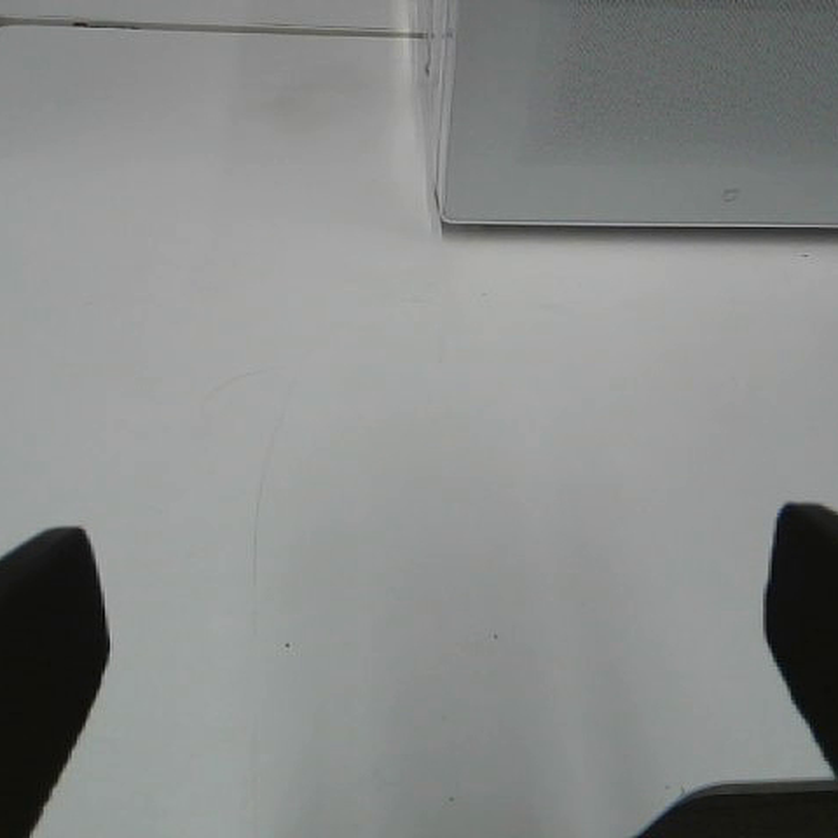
Query: Check: the microwave at (721, 124) lies to the left of the end effector?
Result: nope
Query: how far is the microwave at (721, 124) off the gripper line vertically in the hand cam
Answer in cm.
Result: up 3.3 cm
Query: How far is the microwave at (721, 124) beyond where the jaws currently end, along the gripper axis, in cm?
Result: about 40.9 cm
